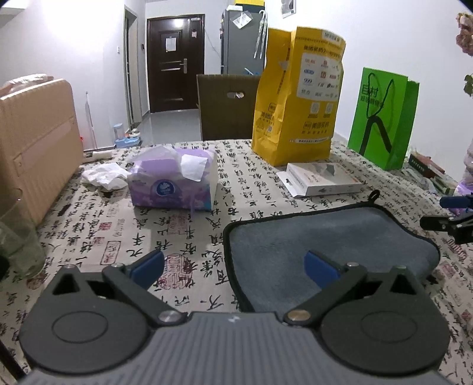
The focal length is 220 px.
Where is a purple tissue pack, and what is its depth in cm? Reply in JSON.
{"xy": [166, 177], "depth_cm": 30.6}
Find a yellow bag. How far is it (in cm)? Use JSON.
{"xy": [299, 86], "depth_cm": 37.8}
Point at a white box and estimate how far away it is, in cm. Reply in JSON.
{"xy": [304, 179], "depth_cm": 38.5}
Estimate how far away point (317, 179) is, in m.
0.389
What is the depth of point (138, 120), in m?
3.534
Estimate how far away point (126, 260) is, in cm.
24.9
